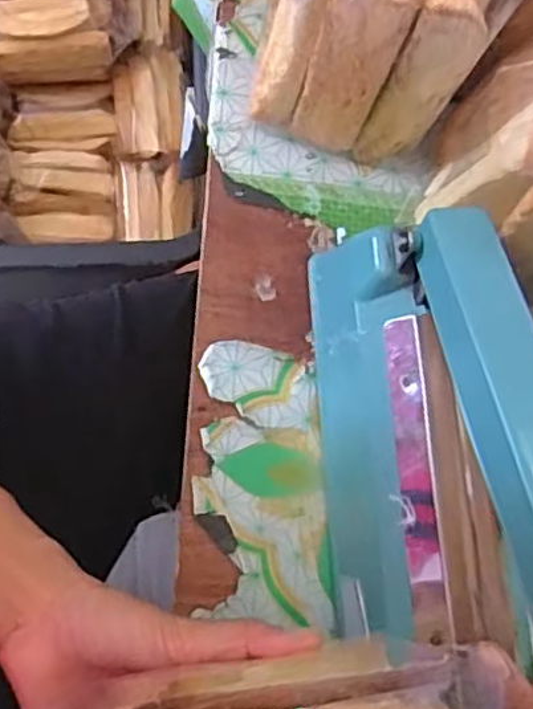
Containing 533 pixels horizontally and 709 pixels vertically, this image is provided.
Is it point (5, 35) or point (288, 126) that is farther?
point (5, 35)

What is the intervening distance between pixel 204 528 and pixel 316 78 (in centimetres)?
25.3

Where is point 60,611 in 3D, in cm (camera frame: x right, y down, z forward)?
(-9.2, 11.3, 32.6)

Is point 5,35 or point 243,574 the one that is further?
point 5,35

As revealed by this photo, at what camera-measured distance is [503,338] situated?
0.413m

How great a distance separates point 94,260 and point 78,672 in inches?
17.13

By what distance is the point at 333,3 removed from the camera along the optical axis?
34.8 centimetres

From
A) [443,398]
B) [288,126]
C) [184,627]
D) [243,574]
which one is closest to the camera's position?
[184,627]

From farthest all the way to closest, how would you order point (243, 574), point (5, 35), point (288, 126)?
point (5, 35) > point (288, 126) > point (243, 574)

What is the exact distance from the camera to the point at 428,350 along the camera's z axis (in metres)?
0.370

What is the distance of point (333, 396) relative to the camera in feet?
1.402

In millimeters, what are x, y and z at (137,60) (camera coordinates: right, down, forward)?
(-174, -394, 972)

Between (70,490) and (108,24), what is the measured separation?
665 mm

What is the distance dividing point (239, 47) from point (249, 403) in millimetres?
229

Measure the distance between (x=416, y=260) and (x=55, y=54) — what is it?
2.319 ft

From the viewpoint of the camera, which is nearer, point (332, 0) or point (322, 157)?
point (332, 0)

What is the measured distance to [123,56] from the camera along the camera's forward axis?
980 millimetres

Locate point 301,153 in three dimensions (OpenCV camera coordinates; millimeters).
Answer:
(21, -126, 463)

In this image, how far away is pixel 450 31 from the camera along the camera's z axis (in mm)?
349

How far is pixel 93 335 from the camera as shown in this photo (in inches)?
18.42

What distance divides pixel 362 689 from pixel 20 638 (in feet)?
0.498

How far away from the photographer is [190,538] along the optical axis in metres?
0.414

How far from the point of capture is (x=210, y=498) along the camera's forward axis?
419 mm
